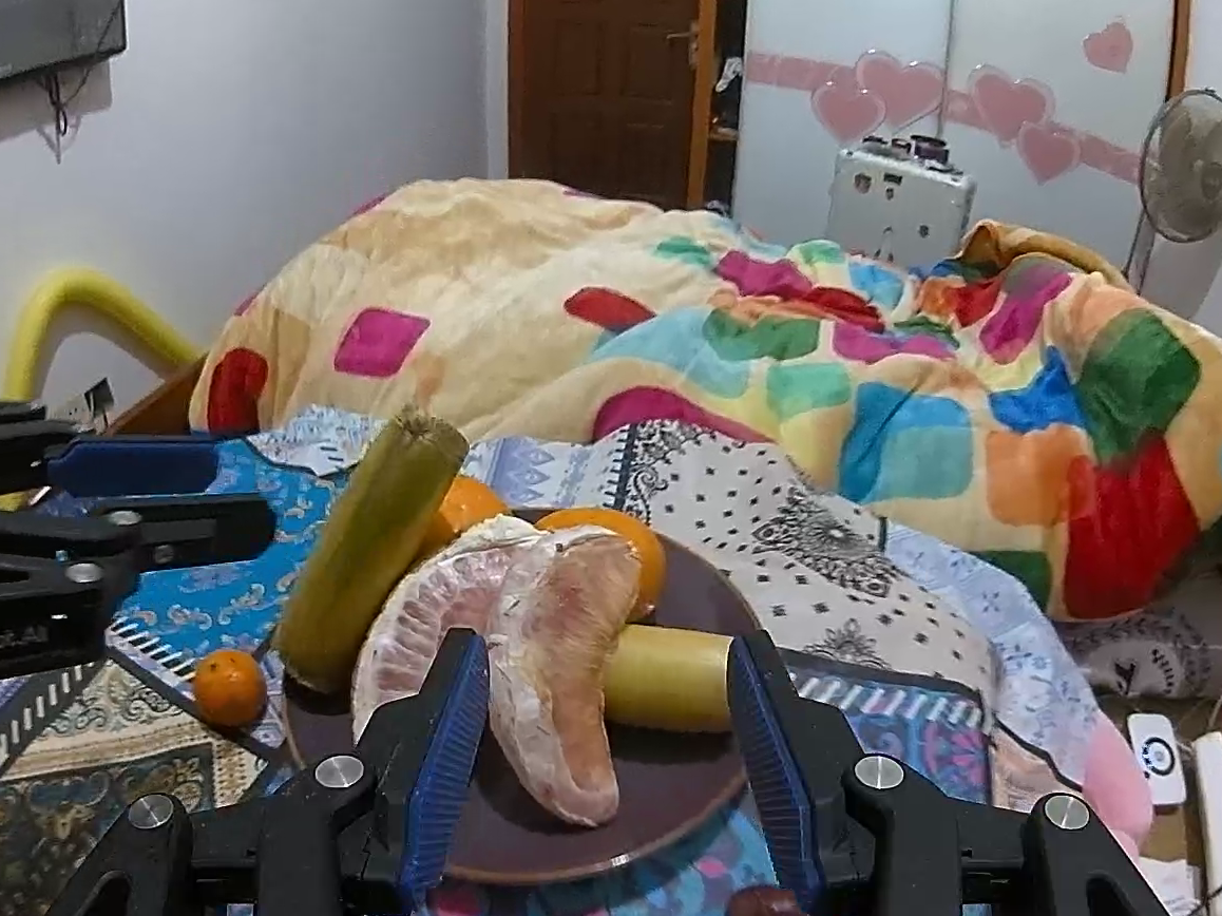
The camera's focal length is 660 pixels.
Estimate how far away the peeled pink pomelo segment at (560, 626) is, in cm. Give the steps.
Real span ~ 9.3 cm
Endpoints: (544, 807), (570, 529)
Span in the image = sqrt((570 - 544)**2 + (807 - 529)**2) = 279 px
Depth = focal length * real span / span in the image = 660 * 9.3 / 279 = 22.0 cm
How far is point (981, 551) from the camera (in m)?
0.447
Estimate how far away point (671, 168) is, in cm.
241.2
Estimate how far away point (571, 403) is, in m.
0.507
